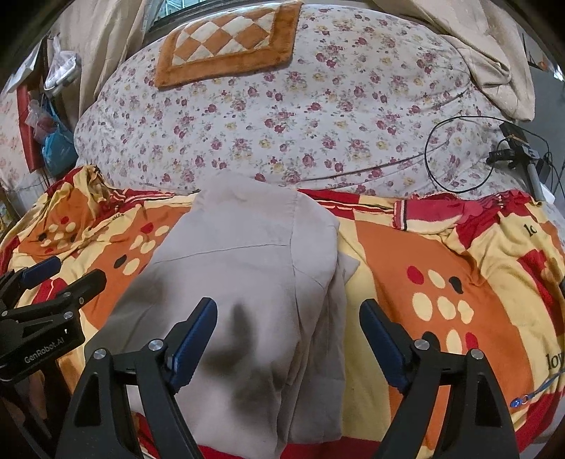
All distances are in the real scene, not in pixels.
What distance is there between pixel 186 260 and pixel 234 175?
13.6cm

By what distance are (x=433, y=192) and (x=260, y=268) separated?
463 mm

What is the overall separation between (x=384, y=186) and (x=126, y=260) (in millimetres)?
528

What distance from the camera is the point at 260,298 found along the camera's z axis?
148 mm

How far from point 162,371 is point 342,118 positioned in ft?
1.691

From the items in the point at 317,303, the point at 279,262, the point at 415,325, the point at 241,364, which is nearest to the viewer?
the point at 241,364

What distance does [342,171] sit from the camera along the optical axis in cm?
42.7

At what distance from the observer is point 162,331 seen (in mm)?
141

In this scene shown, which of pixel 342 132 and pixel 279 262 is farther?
pixel 342 132

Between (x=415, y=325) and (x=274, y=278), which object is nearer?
(x=274, y=278)

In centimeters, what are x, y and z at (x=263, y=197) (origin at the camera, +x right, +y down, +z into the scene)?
(-2.6, -5.2, 25.1)

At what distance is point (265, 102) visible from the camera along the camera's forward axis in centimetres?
43.9

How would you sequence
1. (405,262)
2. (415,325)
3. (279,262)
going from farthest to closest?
(405,262) → (415,325) → (279,262)

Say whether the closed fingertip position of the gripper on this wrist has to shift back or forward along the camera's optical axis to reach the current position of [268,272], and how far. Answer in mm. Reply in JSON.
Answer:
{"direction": "forward", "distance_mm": 38}

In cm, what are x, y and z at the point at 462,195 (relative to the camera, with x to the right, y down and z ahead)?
(39.0, -10.3, 35.6)

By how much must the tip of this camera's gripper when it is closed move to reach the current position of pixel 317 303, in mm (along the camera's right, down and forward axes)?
(22, 9, 26)

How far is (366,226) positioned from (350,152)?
0.174 meters

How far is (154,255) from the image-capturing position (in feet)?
0.722

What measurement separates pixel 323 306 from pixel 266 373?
0.077m

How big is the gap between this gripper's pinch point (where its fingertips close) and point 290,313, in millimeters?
16

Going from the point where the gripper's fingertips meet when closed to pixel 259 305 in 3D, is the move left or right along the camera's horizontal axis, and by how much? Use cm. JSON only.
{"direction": "left", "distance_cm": 2.0}

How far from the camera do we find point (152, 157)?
0.481 metres

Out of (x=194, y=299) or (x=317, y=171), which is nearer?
(x=194, y=299)

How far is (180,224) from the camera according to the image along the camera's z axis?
0.823 feet

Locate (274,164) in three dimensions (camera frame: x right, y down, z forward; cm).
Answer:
(-2.5, -16.7, 44.5)

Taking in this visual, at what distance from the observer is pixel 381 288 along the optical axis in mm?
243

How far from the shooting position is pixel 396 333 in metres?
0.075
